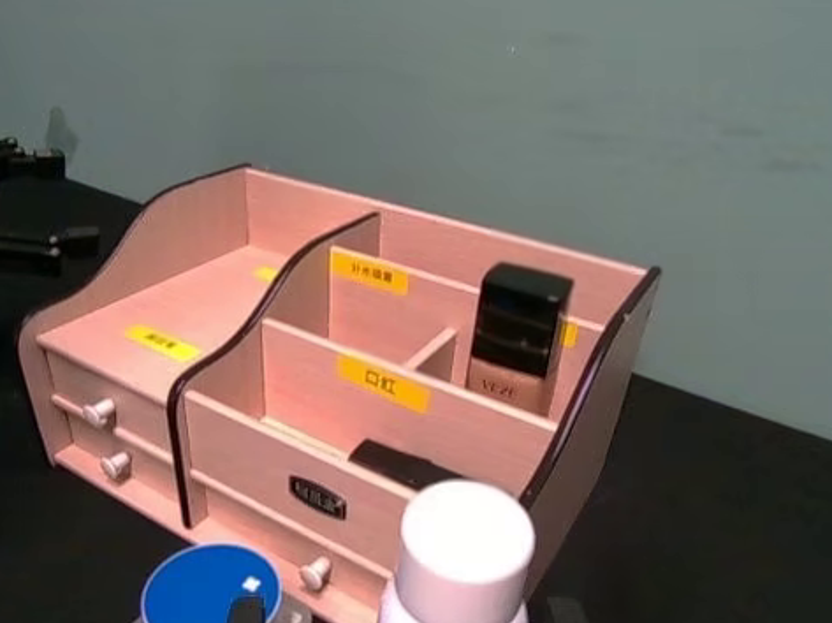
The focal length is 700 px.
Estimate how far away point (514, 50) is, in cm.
49.2
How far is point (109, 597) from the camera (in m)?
0.333
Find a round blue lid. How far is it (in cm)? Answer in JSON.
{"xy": [192, 590], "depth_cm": 27.1}
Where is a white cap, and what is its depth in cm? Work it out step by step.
Position in the image: (467, 530)
Edge pixels: (401, 550), (529, 566)
Size in the image = √((529 − 401)² + (566 − 550)²) = 129 px
Physical size ≈ 3.2 cm
Distance from the camera = focal length × physical size ÷ size in the image = 700 × 3.2 ÷ 129 = 17.4 cm
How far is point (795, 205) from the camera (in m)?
0.436
